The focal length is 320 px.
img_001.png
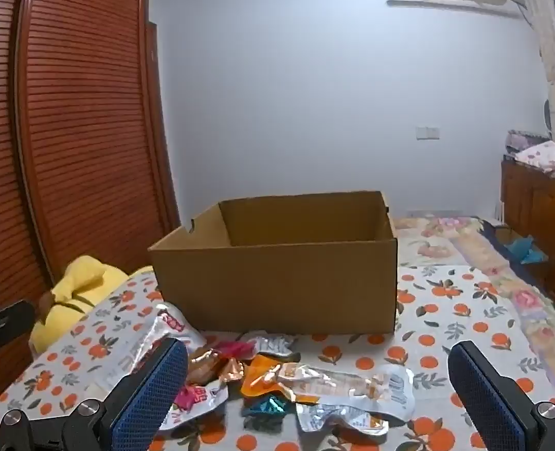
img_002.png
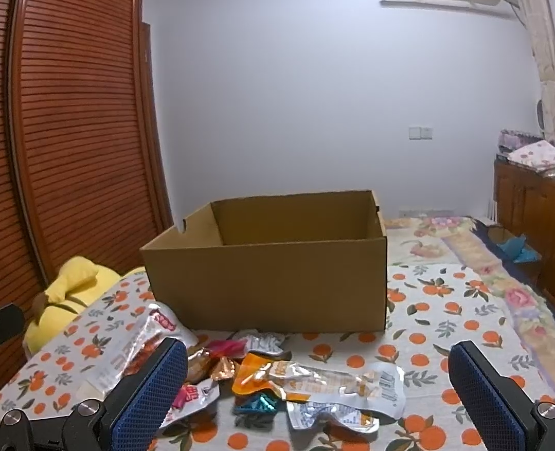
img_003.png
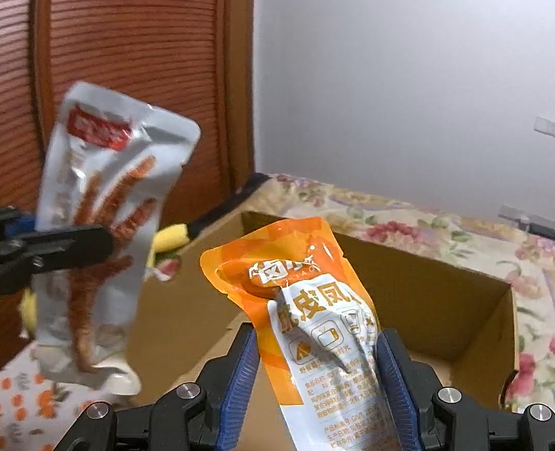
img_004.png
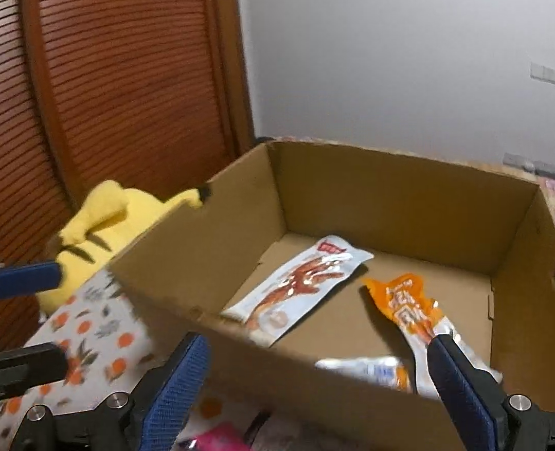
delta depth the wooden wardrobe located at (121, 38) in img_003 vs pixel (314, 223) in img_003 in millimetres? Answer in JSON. {"answer_mm": 574}
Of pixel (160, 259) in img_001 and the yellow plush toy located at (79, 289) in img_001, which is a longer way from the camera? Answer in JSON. {"answer": "yellow plush toy located at (79, 289) in img_001"}
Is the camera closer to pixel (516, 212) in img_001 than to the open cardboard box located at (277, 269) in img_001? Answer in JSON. {"answer": false}
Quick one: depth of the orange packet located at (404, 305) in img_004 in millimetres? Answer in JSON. {"answer_mm": 270}
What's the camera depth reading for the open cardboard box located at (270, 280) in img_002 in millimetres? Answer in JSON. {"answer_mm": 358}
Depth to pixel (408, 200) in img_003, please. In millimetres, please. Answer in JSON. {"answer_mm": 1960}
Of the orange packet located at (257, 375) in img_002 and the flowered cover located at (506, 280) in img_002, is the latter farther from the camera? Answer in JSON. {"answer": true}
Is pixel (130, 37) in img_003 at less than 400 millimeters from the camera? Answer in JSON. {"answer": false}
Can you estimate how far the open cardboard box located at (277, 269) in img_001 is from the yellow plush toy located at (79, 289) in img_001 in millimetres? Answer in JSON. {"answer_mm": 653}
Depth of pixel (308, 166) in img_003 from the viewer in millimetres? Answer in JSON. {"answer_mm": 2242}
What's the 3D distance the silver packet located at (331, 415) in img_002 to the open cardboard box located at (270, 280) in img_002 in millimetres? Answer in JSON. {"answer_mm": 169}
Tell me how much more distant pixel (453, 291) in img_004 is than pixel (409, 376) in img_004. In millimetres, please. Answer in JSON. {"answer_mm": 72}
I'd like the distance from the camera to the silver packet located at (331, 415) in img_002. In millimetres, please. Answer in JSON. {"answer_mm": 229}
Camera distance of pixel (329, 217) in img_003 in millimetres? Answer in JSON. {"answer_mm": 1184}
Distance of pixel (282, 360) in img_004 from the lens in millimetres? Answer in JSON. {"answer_mm": 140}
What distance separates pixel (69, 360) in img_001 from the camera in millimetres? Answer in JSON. {"answer_mm": 362}
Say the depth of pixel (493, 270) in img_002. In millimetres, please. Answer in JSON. {"answer_mm": 929}
